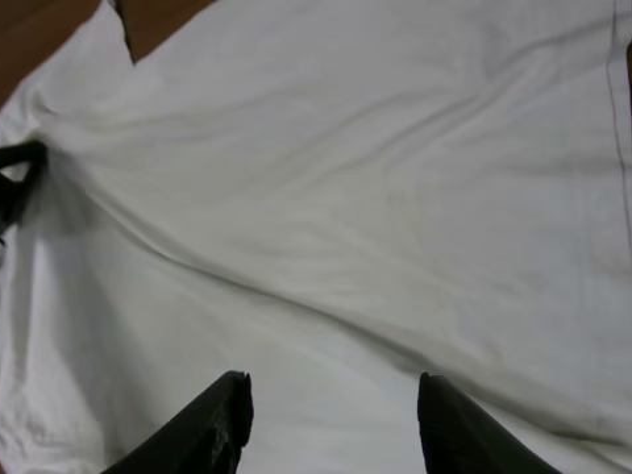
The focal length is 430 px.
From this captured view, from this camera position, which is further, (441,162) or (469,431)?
(441,162)

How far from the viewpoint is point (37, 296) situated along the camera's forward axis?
49.1 cm

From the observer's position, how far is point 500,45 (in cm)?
27.3

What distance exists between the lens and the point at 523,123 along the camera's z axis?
26.3 centimetres

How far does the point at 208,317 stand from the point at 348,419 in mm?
146

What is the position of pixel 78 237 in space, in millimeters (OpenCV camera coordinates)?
(-252, 1, 463)

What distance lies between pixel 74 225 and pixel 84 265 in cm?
4.8

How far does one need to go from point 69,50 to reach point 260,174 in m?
0.321

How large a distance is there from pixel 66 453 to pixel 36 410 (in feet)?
0.218

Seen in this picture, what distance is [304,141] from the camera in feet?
1.111

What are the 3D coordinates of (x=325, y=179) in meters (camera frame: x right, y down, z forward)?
(0.008, -0.044, 0.327)

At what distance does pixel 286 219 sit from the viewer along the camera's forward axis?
34.1cm

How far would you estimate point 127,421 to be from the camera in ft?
1.340

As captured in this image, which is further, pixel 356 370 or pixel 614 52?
pixel 356 370

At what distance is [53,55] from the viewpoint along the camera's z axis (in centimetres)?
51.3

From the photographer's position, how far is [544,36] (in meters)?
0.260

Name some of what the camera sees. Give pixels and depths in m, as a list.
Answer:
- shirt [352, 198]: 0.316 m

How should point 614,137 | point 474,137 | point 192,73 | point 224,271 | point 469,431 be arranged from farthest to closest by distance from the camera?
1. point 192,73
2. point 224,271
3. point 474,137
4. point 614,137
5. point 469,431
